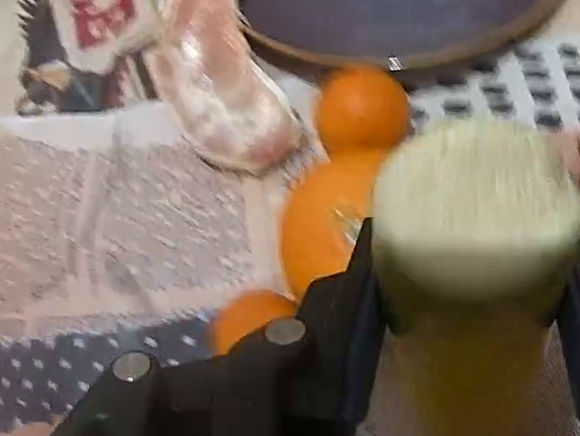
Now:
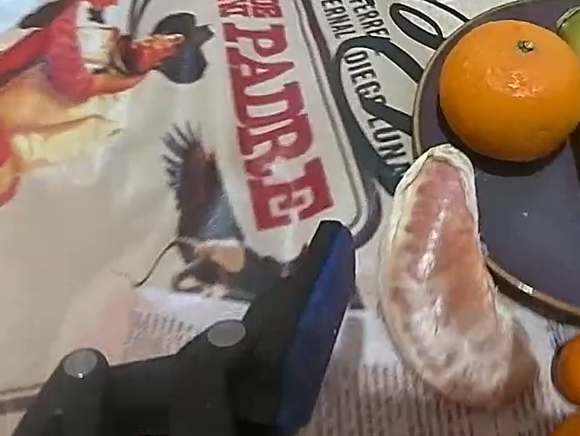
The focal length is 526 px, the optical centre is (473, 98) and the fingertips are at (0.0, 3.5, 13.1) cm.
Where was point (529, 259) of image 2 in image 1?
[299, 28]
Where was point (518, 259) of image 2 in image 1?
[287, 29]
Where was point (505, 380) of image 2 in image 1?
[260, 140]
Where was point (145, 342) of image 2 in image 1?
out of view
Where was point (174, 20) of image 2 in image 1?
out of view
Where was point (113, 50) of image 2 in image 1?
out of view
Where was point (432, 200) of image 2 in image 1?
out of view
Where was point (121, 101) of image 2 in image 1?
out of view
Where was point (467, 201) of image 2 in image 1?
out of view
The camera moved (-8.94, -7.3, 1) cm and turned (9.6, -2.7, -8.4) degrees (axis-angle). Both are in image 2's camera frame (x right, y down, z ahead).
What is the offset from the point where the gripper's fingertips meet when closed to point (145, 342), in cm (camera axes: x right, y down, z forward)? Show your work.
Same point in image 1: out of view, so can't triangulate
Estimated depth ≈ 16.9 cm
Right of the camera ≈ -13.6 cm
Down from the camera ≈ 10.1 cm
Offset = (right, down, depth) - fingertips = (-13.6, 10.1, 16.9) - (0.0, 3.5, 13.1) = (-13.6, 6.6, 3.8) cm
Between the fingers? no
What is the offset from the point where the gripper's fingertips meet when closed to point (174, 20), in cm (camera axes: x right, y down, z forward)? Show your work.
Same point in image 1: out of view, so can't triangulate
Estimated depth ≈ 26.2 cm
Right of the camera ≈ -17.0 cm
Down from the camera ≈ -4.4 cm
Offset = (right, down, depth) - fingertips = (-17.0, -4.4, 26.2) - (0.0, 3.5, 13.1) = (-17.0, -7.9, 13.1) cm
Between the fingers? no
